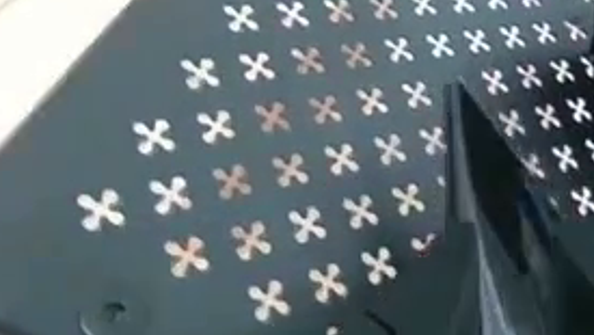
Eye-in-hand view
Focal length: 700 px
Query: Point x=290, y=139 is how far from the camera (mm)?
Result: about 144 millimeters
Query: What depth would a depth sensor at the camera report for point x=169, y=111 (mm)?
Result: about 140 millimeters
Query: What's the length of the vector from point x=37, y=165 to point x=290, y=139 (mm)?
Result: about 44 millimeters
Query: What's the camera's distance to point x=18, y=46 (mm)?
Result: about 302 millimeters
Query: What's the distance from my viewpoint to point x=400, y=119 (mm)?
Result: about 153 millimeters
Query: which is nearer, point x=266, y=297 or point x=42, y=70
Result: point x=266, y=297
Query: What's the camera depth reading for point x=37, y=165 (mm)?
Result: about 130 millimeters
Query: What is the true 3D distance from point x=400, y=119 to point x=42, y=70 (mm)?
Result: about 193 millimeters
